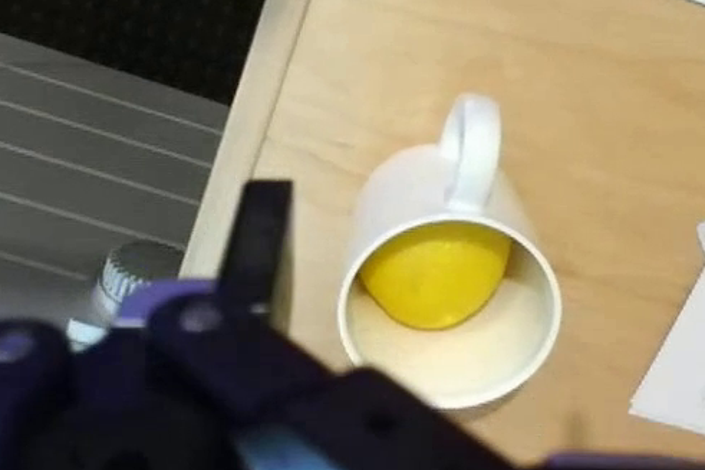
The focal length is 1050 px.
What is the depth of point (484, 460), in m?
0.087
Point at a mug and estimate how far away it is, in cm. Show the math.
Location: (464, 364)
Opposite edges: (396, 154), (480, 404)
Span in the image = sqrt((480 - 396)**2 + (404 - 154)**2) = 264 px
Real span ~ 12.3 cm
Distance from the camera = focal length * real span / span in the image = 1050 * 12.3 / 264 = 48.9 cm
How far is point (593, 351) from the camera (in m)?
0.565
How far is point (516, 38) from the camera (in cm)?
50.4
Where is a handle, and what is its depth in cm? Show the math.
Location: (471, 131)
Opposite edges: (470, 94), (470, 212)
Span in the image = 212 - 94 = 118 px
Real span ~ 5.1 cm
Distance from the camera = focal length * real span / span in the image = 1050 * 5.1 / 118 = 45.4 cm
